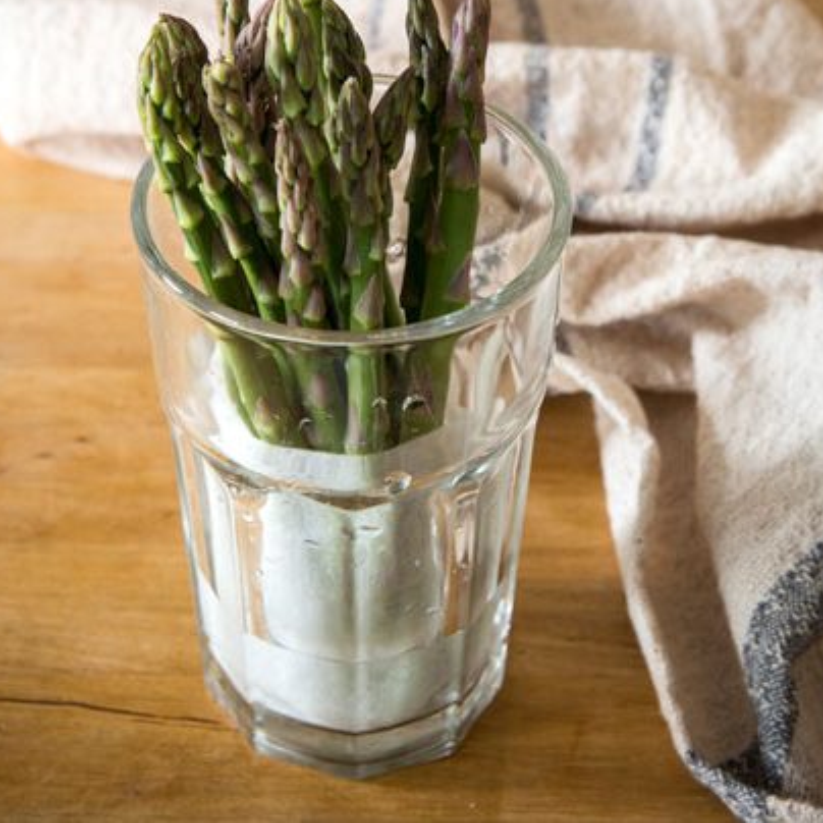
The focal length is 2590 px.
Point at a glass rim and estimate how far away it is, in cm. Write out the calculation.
Pixel: (396, 333)
Opposite edges: (172, 292), (567, 239)
Span in pixels = √((567 − 172)² + (292 − 239)²) = 399 px
Real span ≈ 7.9 cm
Distance = focal length × real span / span in pixels = 2590 × 7.9 / 399 = 51.3 cm
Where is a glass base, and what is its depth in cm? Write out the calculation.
Pixel: (353, 744)
Opposite edges: (239, 728), (467, 728)
Span in pixels = 467 − 239 = 228 px
Real span ≈ 5.0 cm
Distance = focal length × real span / span in pixels = 2590 × 5.0 / 228 = 56.8 cm
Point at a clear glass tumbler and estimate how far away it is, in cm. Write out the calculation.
Pixel: (365, 532)
Opposite edges: (304, 758), (494, 111)
Span in pixels = √((494 − 304)² + (758 − 111)²) = 674 px
Real span ≈ 14.2 cm
Distance = focal length × real span / span in pixels = 2590 × 14.2 / 674 = 54.6 cm
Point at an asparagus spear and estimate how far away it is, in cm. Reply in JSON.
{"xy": [451, 206], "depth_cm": 53.0}
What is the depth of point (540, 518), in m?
0.62
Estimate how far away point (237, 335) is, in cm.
50.9
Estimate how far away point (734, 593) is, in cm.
58.4
